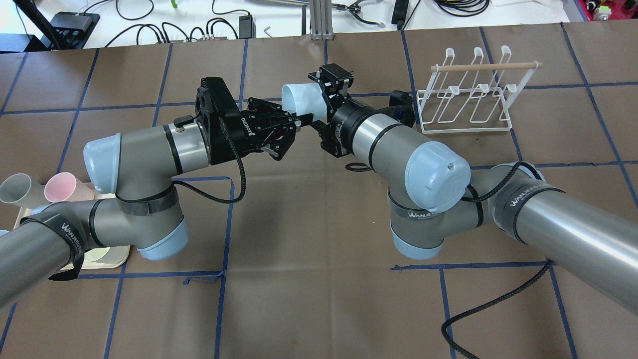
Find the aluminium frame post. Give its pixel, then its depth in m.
(321, 30), 1.037 m
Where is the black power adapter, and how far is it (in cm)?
(247, 31), 118.9 cm
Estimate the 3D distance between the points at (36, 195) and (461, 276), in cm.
101.3
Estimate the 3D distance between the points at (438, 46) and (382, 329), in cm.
80.7
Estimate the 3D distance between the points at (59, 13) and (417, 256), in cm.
153.9
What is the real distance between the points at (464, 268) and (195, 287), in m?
0.602
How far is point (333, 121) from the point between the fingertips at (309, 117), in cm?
8.7
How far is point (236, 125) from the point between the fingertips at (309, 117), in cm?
14.0
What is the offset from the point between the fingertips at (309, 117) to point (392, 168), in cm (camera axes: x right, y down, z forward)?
10.8, 9.4, -16.9
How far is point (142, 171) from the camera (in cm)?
46.8
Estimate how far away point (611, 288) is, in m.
0.318
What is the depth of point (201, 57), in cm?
108.1
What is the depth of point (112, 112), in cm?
100.1
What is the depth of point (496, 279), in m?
0.760
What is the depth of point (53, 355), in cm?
74.4
